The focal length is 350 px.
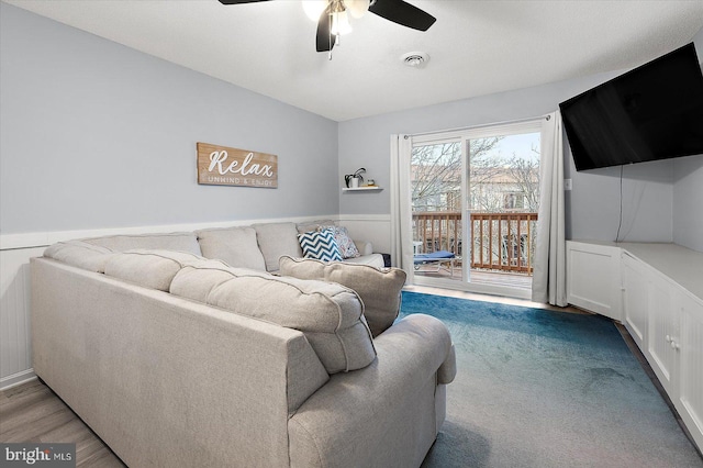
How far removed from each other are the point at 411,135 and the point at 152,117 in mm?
2903

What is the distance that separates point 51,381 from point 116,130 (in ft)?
5.68

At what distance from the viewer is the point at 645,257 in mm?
2395

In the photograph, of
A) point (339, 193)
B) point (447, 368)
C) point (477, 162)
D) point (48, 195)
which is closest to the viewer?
point (447, 368)

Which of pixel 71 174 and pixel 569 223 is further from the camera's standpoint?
pixel 569 223

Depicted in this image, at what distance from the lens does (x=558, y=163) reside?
3482mm

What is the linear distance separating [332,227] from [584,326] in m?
2.67

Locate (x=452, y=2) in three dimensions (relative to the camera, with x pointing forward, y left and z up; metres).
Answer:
(2.14, -0.62, 1.42)

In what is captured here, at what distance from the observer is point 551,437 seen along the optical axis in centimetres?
160

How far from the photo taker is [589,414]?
1766 mm

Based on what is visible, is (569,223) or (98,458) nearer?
(98,458)

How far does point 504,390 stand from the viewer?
79.0 inches

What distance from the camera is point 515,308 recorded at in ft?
11.6

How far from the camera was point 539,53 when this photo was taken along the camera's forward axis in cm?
286

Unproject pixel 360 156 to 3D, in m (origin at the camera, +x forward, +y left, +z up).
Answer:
(4.89, -0.13, 1.09)

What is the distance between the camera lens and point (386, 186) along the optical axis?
4699 millimetres

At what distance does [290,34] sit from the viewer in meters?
2.51

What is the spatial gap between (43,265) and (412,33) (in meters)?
2.77

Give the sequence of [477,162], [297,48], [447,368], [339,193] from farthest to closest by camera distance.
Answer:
[339,193] > [477,162] > [297,48] > [447,368]

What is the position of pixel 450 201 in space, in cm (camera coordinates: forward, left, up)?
(436, -125, 41)

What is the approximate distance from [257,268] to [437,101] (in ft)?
9.31

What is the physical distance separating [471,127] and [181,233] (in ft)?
10.7

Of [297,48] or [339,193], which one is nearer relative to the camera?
[297,48]
